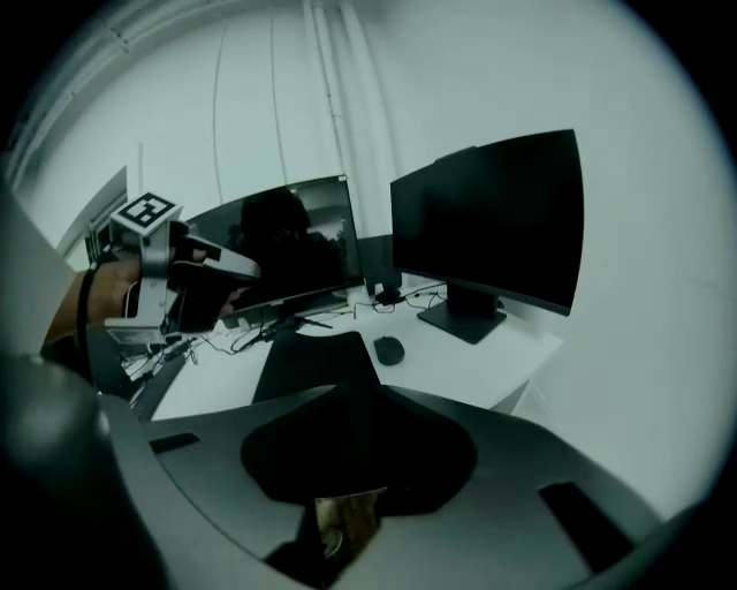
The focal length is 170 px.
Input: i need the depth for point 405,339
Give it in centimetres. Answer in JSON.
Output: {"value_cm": 43.7}
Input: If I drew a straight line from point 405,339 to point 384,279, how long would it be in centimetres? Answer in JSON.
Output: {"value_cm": 34.0}
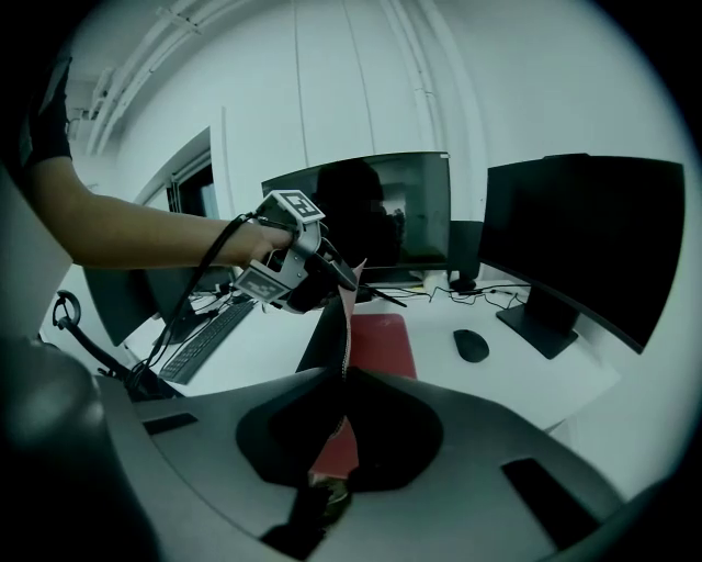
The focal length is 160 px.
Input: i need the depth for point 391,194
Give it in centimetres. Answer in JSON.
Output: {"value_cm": 44.0}
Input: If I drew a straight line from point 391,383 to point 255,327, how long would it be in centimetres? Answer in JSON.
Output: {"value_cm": 53.5}
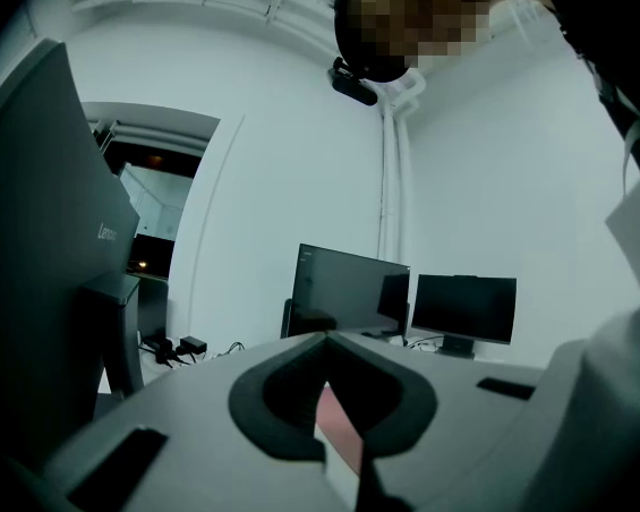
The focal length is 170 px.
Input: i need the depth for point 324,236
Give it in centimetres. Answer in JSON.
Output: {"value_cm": 88.8}
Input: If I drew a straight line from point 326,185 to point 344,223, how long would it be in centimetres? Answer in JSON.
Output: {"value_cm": 24.2}
